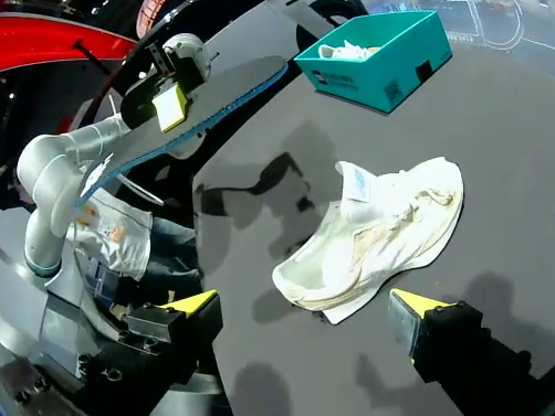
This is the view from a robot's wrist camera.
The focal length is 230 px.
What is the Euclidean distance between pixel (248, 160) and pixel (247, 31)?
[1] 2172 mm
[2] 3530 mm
[1] 2172 mm
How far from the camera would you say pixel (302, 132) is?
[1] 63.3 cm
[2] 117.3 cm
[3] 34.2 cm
[1] 63.3 cm
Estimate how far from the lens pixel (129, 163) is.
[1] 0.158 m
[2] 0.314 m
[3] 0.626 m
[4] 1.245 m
[1] 0.158 m
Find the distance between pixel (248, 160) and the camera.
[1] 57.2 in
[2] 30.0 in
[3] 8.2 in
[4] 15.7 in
[2] 30.0 in
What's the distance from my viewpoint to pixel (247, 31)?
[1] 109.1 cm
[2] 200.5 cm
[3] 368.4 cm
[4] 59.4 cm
[2] 200.5 cm
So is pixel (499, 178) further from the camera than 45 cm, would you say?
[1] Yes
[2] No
[2] No
